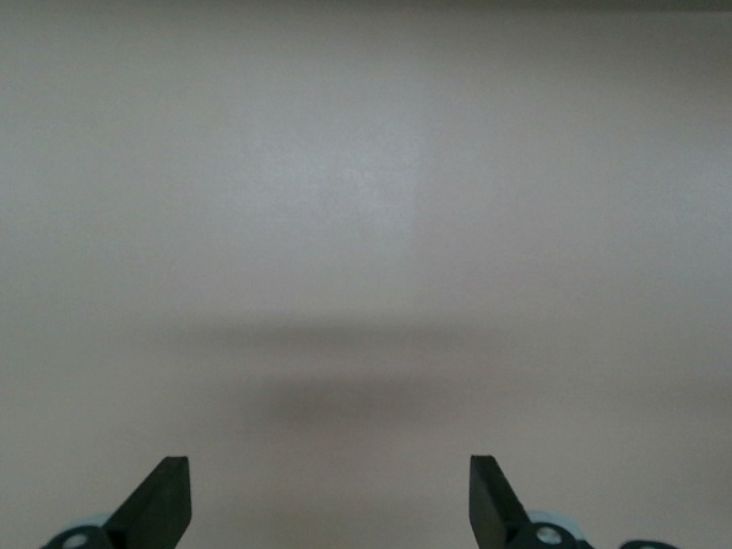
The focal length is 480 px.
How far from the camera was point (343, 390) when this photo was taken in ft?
1.834

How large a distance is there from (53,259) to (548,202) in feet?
1.882

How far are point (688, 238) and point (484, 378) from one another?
0.295m

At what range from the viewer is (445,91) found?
0.544 m

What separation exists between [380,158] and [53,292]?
0.405m

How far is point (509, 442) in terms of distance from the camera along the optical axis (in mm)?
573

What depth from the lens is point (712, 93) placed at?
56.0cm

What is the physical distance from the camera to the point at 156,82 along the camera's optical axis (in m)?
0.527

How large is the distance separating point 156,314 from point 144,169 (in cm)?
16.5

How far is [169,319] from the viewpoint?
21.42 inches

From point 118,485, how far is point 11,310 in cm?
23.9

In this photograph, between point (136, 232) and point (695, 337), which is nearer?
point (136, 232)

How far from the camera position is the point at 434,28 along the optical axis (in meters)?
0.539

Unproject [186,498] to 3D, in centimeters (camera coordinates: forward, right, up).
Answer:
(14.8, -5.7, -7.1)

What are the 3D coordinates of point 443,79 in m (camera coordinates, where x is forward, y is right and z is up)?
(0.543, 0.087, 0.221)

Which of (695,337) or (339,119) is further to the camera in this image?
(695,337)

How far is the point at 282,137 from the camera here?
538mm

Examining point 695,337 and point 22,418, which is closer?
point 22,418

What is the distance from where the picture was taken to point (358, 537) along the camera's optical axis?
57.1 cm

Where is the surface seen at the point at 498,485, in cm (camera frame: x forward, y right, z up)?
(12.6, 3.6, -5.7)

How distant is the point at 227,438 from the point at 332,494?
14.4cm
